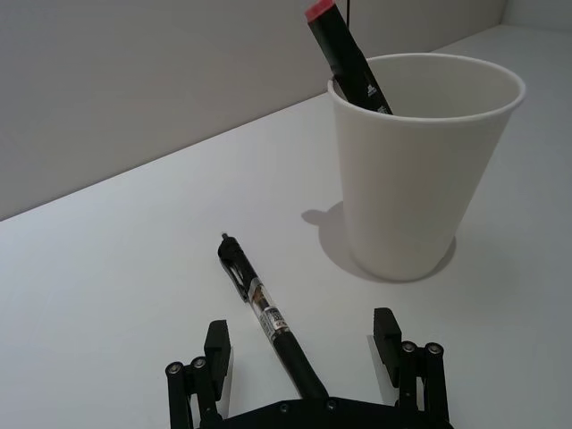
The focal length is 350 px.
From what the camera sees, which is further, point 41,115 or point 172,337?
point 41,115

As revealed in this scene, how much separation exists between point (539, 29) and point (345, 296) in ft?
2.272

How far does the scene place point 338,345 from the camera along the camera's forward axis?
0.212 m

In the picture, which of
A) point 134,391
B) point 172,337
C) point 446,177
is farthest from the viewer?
point 172,337

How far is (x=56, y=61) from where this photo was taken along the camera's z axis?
0.870 ft

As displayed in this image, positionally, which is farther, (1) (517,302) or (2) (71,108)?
(2) (71,108)

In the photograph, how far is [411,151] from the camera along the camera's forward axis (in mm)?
161

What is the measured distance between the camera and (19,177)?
29.2 cm

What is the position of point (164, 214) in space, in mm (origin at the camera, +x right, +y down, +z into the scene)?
(-106, 5, 302)

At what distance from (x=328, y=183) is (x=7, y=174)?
10.71 inches

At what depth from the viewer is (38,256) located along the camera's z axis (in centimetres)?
26.4

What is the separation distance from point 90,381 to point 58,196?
0.190m

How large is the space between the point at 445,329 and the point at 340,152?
12.6cm

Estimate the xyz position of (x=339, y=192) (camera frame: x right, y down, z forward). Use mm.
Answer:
(47, -15, 323)

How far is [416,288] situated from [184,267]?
0.546ft

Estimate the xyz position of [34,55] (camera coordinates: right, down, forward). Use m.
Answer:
(-0.186, -0.112, 0.256)

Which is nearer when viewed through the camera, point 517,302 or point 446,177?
point 446,177

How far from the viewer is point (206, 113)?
1.217 ft

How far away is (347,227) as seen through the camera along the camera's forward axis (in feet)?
0.810

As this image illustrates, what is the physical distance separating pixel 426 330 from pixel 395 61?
0.541 feet

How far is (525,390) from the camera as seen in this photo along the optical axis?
0.185m

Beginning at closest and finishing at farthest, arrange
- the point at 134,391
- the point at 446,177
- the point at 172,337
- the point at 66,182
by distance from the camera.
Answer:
1. the point at 446,177
2. the point at 134,391
3. the point at 172,337
4. the point at 66,182

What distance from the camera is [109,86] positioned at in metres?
0.297
